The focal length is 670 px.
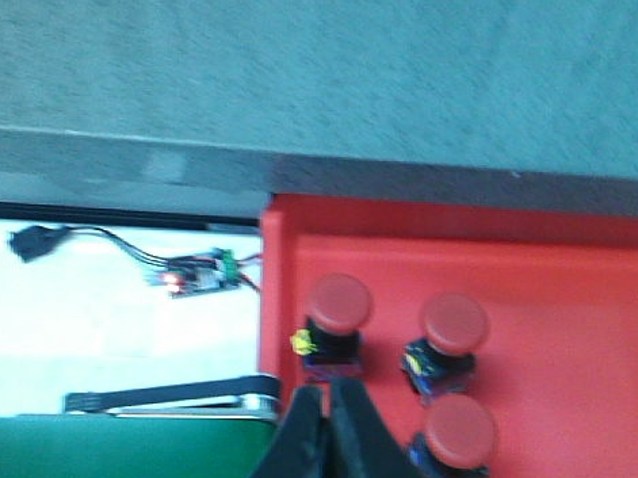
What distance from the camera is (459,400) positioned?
1.111ft

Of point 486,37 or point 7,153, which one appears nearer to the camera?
point 7,153

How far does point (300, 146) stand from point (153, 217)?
0.456 feet

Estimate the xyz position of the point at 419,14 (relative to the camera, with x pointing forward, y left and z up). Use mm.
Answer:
(542, -80, 180)

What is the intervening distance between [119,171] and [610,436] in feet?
1.16

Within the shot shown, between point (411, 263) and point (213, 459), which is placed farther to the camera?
point (411, 263)

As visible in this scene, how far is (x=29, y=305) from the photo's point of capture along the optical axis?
44.7 centimetres

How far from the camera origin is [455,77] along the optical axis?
0.49 meters

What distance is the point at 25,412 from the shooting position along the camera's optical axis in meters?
0.40

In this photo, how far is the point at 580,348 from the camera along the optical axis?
452 millimetres

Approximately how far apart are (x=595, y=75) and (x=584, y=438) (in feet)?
0.88

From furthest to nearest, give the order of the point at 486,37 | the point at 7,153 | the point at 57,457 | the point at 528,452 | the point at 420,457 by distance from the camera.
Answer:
the point at 486,37
the point at 7,153
the point at 528,452
the point at 420,457
the point at 57,457

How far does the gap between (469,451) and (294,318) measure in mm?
158

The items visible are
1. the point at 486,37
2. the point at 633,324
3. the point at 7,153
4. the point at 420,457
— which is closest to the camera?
the point at 420,457

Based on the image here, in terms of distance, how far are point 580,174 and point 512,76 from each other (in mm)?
103

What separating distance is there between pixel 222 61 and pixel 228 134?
0.248 feet

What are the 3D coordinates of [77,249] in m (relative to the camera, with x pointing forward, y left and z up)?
(0.479, 0.172, -0.008)

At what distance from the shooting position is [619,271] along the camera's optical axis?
1.628ft

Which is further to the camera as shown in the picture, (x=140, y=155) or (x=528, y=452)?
(x=140, y=155)

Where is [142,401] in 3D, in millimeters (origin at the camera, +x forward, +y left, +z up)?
(344, 91, -84)

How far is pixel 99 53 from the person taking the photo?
0.47 meters

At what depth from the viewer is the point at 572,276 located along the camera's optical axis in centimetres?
49.0

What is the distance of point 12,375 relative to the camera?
1.358 ft
